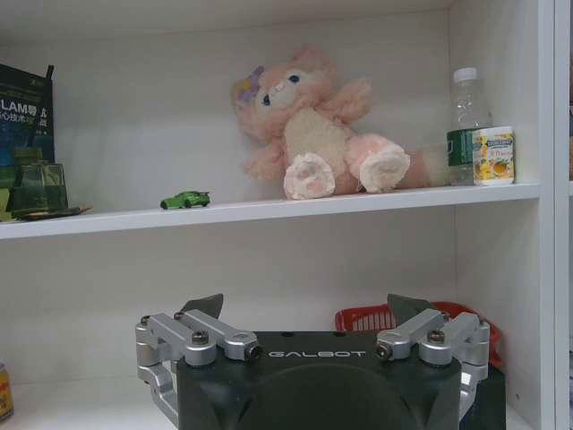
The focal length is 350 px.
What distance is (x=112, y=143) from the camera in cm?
68.0

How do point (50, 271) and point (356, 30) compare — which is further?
point (50, 271)

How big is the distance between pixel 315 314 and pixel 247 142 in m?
0.365

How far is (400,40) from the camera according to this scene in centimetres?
65.5

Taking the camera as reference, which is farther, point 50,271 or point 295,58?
point 50,271

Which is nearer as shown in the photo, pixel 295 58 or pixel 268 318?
pixel 295 58

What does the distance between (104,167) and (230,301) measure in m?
0.362

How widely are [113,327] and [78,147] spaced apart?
14.42 inches

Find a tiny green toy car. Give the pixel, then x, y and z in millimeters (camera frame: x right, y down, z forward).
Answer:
(185, 200), at (-147, -28, 510)

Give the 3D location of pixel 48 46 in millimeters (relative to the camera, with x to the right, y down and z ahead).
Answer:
(-449, -327, 659)

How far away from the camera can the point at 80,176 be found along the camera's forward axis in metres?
0.687

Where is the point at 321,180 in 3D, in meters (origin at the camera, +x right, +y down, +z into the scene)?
(0.048, -0.055, 0.494)

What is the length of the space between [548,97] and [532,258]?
0.207 meters

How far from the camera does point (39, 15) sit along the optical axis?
0.561 m

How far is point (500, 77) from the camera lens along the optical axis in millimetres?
506

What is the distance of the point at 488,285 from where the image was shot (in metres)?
0.583

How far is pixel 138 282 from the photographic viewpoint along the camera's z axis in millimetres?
706

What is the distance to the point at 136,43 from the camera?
65.9 cm
